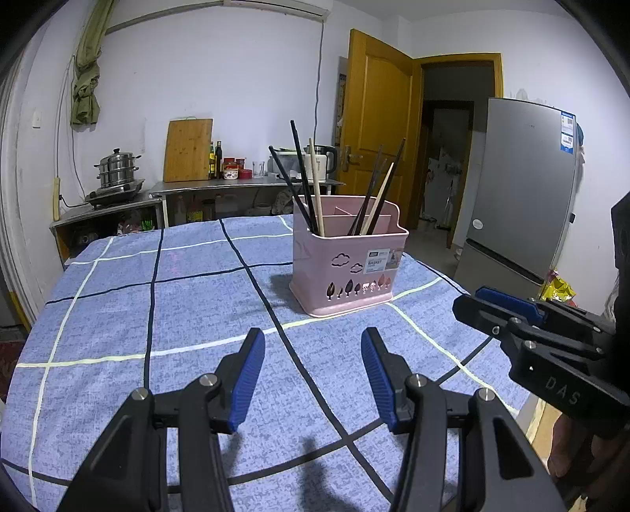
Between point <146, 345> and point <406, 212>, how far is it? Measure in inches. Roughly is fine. It's about 88in.
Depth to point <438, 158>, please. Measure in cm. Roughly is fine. Roughly 317cm from the viewpoint.
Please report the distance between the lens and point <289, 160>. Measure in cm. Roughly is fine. I'd say 150cm.
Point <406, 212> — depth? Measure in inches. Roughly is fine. About 82in from the camera.
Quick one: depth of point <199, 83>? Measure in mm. Roughly 1147mm from the viewpoint.
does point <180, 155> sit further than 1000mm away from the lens Yes
